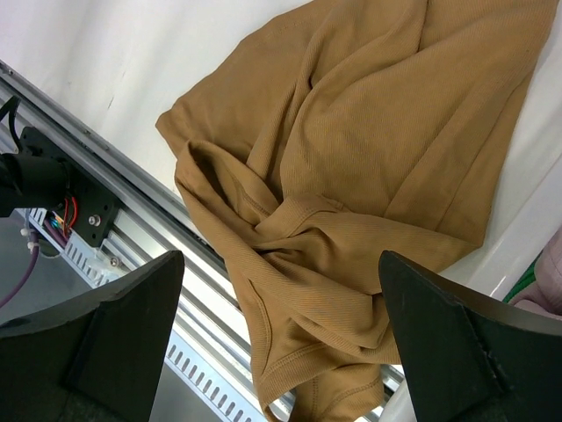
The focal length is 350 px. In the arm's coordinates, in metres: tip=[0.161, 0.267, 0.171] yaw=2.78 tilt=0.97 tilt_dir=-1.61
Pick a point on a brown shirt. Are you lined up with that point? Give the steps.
Brown shirt: pixel (351, 158)
Going straight down, the gripper lands at: (347, 244)
Gap right in the picture ≈ -0.003 m
Gap up in the picture ≈ 0.068 m
Picture right, in the arm's axes = (cos(yaw), sin(yaw)) = (cos(2.78), sin(2.78)) = (-0.935, 0.354)
Picture up, in the arm's axes = (-sin(yaw), cos(yaw)) = (-0.354, -0.935)
Move = gap right · picture right + gap up · picture up = -0.003 · (-0.935, 0.354) + 0.068 · (-0.354, -0.935) = (-0.021, -0.065) m
Target = tip + move = (0.161, 0.267) + (-0.021, -0.065) = (0.140, 0.202) m
Length of the move = √((-0.021)² + (-0.065)²) = 0.068 m
Lined up (within 0.02 m)? 0.068 ≥ 0.02, so no
